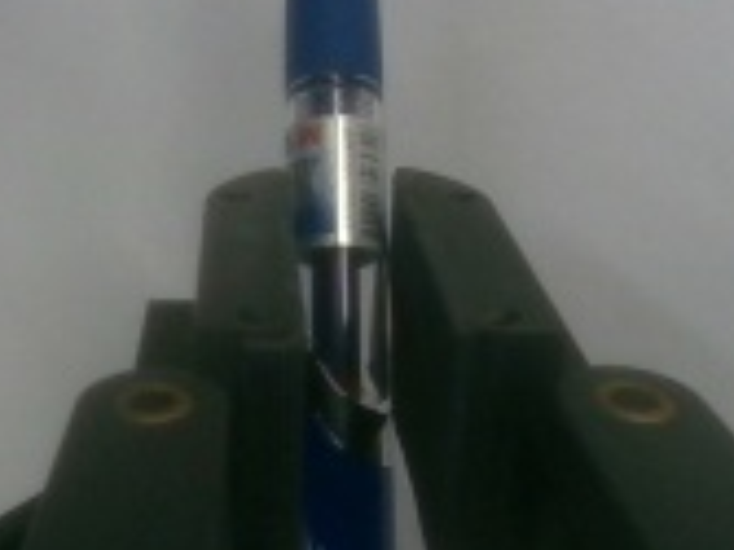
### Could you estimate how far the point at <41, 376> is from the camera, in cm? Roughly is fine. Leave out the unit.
14

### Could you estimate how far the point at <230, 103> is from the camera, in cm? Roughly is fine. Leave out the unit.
15

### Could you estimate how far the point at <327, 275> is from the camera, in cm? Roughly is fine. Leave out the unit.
9

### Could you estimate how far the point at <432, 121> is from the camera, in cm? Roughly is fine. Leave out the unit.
16

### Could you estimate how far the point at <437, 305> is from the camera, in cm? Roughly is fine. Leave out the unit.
8

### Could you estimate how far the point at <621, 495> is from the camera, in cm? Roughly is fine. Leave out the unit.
6

